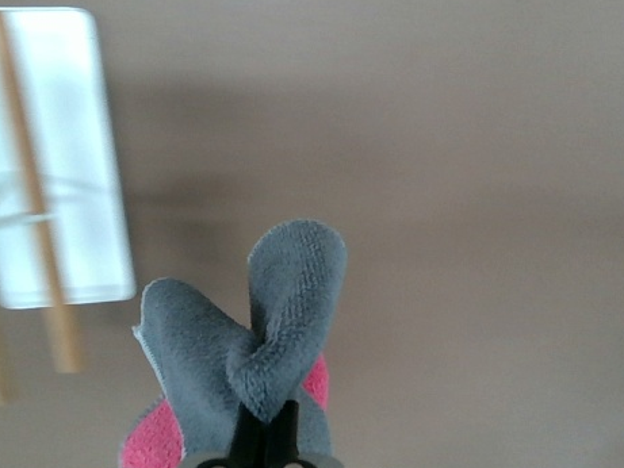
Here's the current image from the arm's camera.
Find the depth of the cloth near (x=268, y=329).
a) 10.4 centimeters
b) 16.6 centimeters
b
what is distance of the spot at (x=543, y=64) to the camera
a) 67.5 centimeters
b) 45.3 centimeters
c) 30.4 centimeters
b
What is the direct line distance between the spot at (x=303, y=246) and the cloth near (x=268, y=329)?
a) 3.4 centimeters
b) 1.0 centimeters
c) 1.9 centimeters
a
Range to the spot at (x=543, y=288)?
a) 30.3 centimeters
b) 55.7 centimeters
b
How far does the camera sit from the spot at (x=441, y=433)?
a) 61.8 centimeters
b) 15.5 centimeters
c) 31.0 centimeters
a
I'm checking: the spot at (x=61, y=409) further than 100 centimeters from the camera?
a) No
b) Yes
a
